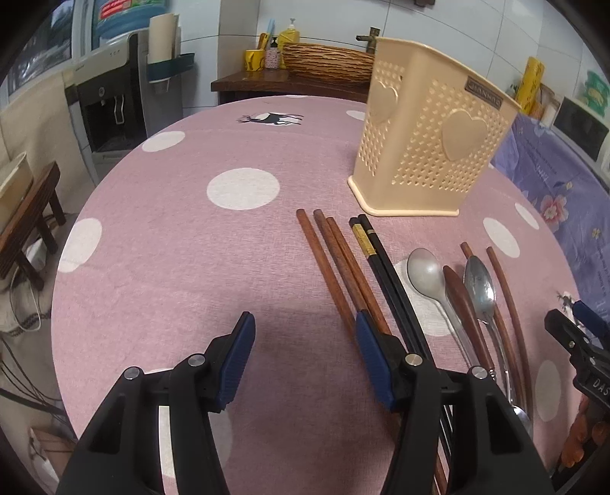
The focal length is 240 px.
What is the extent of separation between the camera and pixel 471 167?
175 mm

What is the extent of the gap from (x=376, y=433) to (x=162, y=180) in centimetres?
28.8

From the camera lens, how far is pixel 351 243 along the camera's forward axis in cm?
18.1

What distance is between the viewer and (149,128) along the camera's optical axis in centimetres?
55.9

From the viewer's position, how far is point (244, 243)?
0.169m

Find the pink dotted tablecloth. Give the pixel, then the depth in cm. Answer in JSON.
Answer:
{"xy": [214, 244], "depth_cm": 16.5}

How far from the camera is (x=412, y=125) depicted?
0.135 meters

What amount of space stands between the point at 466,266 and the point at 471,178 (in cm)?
10.0

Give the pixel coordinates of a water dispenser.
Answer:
[114,99]

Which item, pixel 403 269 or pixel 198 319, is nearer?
pixel 198 319

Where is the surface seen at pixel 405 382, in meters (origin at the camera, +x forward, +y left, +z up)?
(0.066, -0.034, -0.043)

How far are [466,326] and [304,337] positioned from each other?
4.80 inches

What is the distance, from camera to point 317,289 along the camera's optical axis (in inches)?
6.00

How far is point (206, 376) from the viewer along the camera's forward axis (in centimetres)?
6.8

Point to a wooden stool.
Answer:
[27,217]

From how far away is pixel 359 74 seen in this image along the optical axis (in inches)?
22.76

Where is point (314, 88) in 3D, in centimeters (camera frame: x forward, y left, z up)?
(58.4, -2.6, 51.2)

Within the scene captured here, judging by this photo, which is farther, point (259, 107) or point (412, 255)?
point (259, 107)

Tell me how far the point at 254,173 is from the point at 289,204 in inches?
2.40

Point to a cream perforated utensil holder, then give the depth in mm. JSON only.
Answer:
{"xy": [431, 149], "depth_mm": 154}

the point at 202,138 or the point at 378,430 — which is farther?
the point at 202,138
